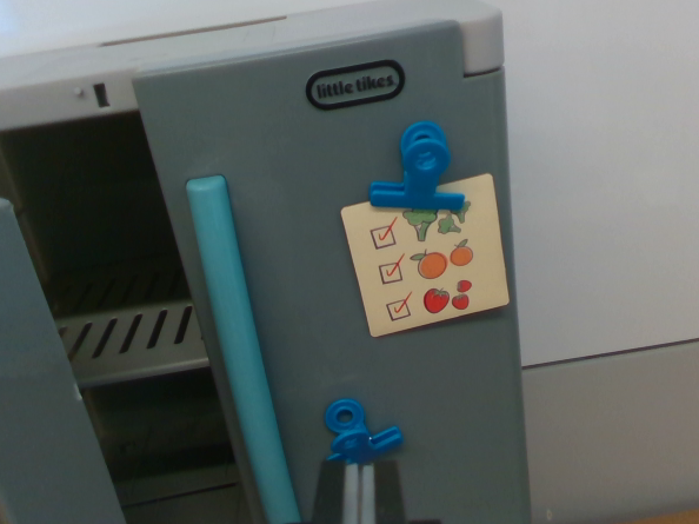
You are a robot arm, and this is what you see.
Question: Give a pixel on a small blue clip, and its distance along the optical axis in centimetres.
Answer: (357, 432), 41 centimetres

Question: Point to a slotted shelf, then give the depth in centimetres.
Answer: (124, 338), 51 centimetres

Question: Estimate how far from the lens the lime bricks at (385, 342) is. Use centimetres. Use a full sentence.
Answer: This photo doesn't show any lime bricks.

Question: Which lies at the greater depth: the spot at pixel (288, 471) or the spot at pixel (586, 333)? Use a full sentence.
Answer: Between the spot at pixel (288, 471) and the spot at pixel (586, 333), the object deeper in the scene is the spot at pixel (586, 333).

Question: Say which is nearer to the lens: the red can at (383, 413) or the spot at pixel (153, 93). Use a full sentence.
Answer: This photo doesn't show any red can.

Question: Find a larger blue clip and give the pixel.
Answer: (418, 167)

